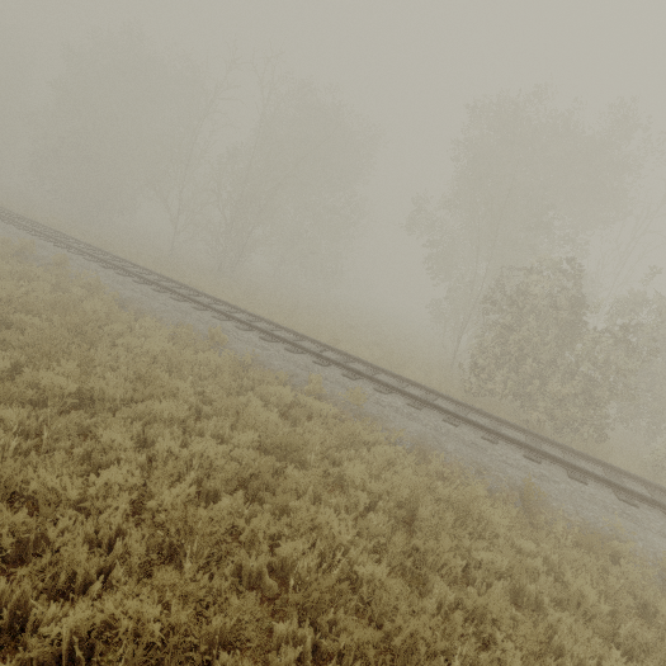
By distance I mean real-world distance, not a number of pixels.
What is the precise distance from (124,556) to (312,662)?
2028 mm

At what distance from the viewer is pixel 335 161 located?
114 ft

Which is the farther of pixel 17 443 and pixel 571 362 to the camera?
pixel 571 362

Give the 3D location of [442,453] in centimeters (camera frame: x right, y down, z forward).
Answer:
(217, 239, 779)

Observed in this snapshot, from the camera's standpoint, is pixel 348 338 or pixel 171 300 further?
pixel 348 338

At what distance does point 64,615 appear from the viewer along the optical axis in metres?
3.12

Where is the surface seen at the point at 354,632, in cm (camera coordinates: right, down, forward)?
(20, 270, 352)

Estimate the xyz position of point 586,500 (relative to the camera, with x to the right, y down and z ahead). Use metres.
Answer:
(5.27, 3.48, 8.01)

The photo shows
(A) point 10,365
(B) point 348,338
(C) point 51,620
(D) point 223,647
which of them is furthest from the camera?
(B) point 348,338

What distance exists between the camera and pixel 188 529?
4.21 m

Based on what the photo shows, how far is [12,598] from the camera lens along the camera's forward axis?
3.22 metres

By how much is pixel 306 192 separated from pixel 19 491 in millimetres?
33093

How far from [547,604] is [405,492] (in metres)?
2.24

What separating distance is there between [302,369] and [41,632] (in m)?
8.26

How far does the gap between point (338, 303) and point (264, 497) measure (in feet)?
95.8

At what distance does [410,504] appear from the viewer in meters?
6.51

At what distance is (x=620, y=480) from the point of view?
31.0 ft

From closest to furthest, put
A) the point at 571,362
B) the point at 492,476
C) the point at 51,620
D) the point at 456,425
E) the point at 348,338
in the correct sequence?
the point at 51,620
the point at 492,476
the point at 456,425
the point at 571,362
the point at 348,338

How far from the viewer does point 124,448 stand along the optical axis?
5.70 meters

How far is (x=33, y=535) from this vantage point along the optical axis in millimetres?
3755

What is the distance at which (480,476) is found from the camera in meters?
7.97

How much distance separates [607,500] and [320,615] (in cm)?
728

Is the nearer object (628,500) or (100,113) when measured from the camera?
(628,500)
